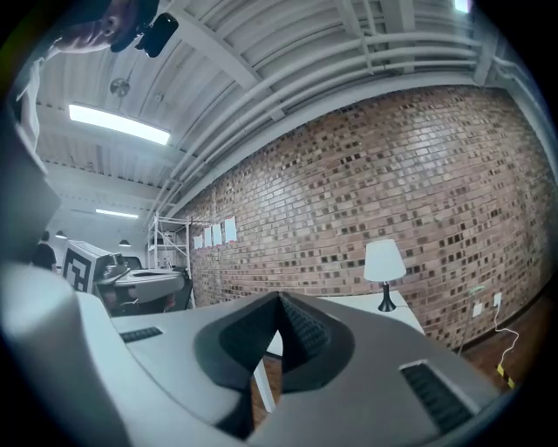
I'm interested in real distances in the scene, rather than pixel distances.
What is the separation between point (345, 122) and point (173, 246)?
2.965 meters

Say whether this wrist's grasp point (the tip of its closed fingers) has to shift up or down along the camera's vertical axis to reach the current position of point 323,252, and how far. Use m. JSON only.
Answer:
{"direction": "down", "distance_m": 0.183}

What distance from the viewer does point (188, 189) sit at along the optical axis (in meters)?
2.475

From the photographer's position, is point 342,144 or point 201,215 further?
point 201,215

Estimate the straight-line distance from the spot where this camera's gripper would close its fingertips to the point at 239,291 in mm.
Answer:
1512

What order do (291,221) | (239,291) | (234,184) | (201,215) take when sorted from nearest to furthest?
(291,221) → (239,291) → (234,184) → (201,215)

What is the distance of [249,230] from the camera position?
1351mm

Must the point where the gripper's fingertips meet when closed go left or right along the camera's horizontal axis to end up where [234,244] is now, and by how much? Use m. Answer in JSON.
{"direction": "left", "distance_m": 0.498}

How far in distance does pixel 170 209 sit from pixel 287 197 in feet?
12.754

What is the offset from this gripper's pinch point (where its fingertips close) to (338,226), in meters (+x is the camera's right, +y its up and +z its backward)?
(0.439, 0.014, -0.788)

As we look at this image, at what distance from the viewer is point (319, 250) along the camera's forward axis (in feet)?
3.114

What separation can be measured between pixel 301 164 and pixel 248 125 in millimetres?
781

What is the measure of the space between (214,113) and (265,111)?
0.773 meters

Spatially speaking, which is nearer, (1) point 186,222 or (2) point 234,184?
(2) point 234,184

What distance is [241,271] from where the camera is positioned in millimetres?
1353

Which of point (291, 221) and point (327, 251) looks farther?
point (291, 221)

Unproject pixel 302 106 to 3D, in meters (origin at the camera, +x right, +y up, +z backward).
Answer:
(0.256, 1.254, -1.158)

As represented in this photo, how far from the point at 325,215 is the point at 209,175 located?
1960mm

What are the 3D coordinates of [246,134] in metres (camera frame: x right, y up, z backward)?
(-0.416, 1.105, -1.475)

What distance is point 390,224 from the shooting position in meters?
0.706

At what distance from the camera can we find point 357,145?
859 millimetres

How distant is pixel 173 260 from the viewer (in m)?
2.570

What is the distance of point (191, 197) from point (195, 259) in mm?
1230

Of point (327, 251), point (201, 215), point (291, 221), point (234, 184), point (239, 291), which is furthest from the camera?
point (201, 215)

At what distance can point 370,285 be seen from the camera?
2.356ft

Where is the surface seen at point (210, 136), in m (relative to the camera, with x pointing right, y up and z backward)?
(-0.945, 1.170, -1.509)

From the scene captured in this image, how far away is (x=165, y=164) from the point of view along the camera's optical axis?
1719 millimetres
